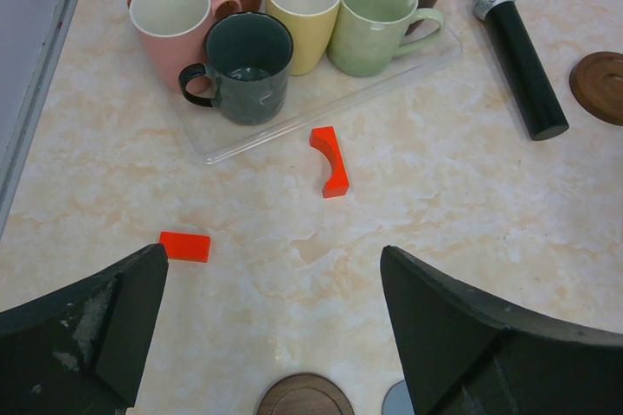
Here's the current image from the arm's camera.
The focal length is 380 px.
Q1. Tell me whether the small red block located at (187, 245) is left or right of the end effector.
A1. Left.

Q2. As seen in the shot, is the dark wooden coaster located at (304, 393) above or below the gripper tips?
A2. Below.

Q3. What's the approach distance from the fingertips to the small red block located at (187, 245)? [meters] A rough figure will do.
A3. 0.13 m.

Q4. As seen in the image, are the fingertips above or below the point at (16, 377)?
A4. Above.

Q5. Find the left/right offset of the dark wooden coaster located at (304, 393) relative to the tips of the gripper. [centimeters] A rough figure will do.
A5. Right: 3 cm.

